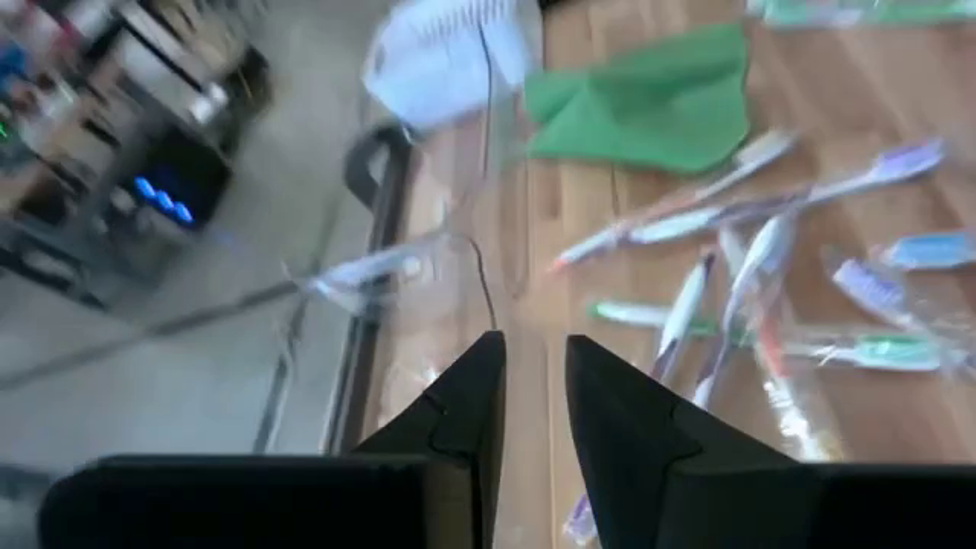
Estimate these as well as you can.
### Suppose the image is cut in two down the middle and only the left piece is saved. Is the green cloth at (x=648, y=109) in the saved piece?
No.

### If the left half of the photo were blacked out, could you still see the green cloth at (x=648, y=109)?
Yes.

